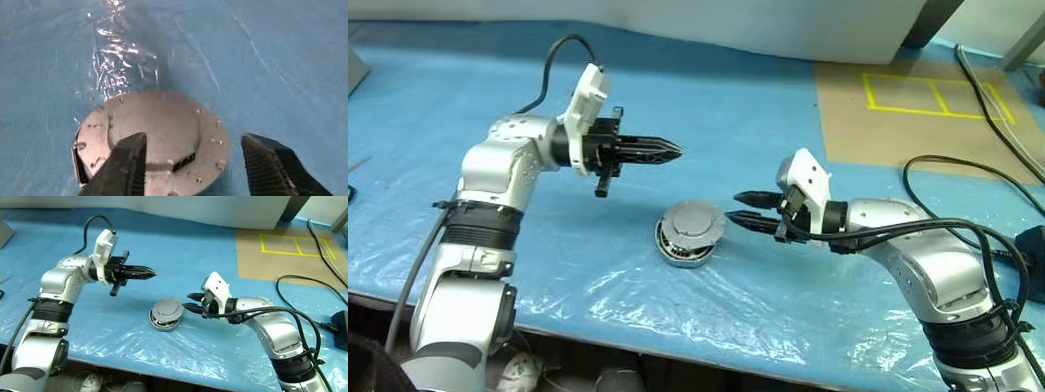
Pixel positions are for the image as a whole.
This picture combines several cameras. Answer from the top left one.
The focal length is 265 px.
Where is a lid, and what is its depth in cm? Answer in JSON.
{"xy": [154, 142], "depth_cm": 14.3}
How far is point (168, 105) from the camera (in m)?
0.16
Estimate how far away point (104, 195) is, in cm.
6.5
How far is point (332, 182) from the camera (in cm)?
18.2
